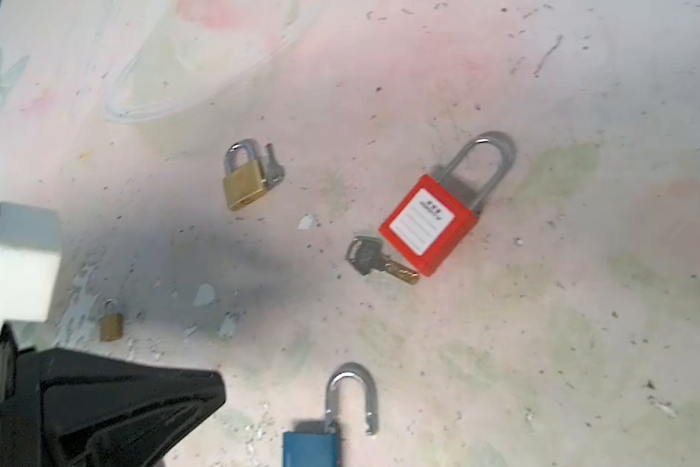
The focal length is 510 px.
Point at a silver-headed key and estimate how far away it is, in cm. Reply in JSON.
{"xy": [369, 259], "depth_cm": 34.4}
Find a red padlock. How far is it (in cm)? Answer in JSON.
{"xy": [430, 220], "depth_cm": 31.0}
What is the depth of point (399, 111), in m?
0.364
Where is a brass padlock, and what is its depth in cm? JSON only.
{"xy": [252, 179], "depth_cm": 40.4}
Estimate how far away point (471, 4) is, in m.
0.358
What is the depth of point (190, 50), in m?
0.501
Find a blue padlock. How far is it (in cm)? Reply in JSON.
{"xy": [308, 449], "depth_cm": 31.6}
